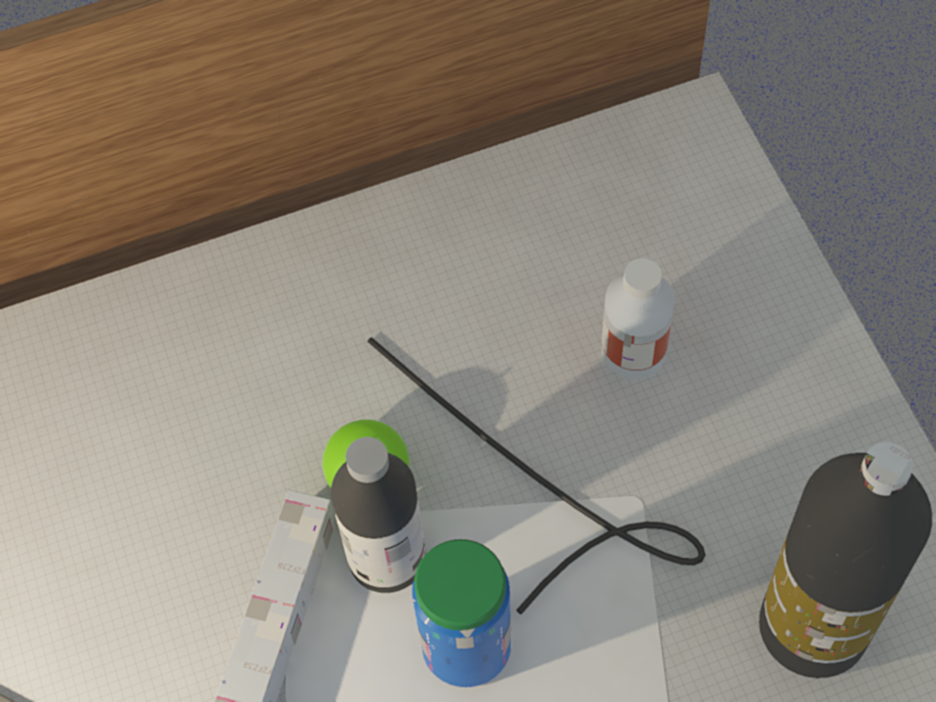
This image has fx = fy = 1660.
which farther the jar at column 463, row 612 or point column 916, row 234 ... point column 916, row 234
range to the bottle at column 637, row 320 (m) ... 1.35
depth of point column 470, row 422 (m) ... 1.41
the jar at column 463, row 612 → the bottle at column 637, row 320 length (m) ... 0.31
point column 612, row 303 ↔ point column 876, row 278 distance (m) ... 1.25
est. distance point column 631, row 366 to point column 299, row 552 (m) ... 0.32
